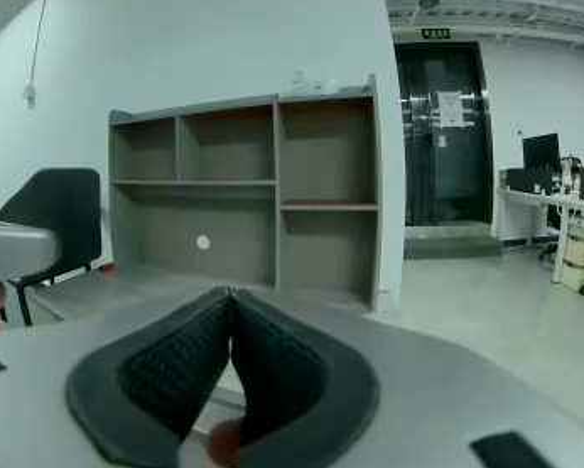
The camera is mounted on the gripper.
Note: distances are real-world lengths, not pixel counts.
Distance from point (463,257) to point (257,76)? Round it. 321 cm
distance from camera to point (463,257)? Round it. 295 cm
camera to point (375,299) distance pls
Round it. 70 cm
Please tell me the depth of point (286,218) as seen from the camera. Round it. 77 cm
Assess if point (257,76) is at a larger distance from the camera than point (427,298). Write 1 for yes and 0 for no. 0
